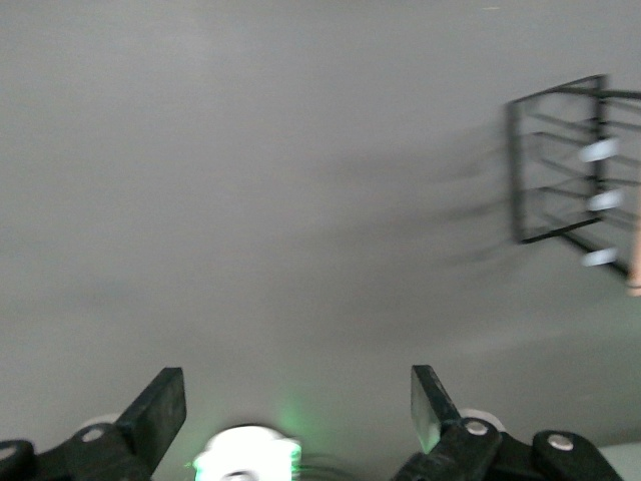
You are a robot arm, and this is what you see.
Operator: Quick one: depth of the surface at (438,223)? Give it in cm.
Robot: 60.3
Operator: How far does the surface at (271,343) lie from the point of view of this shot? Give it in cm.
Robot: 66.2
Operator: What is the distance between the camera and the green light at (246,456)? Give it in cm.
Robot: 69.4
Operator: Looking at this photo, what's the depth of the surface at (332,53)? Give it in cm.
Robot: 49.6
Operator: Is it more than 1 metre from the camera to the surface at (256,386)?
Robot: No.
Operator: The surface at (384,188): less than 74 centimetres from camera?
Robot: Yes.
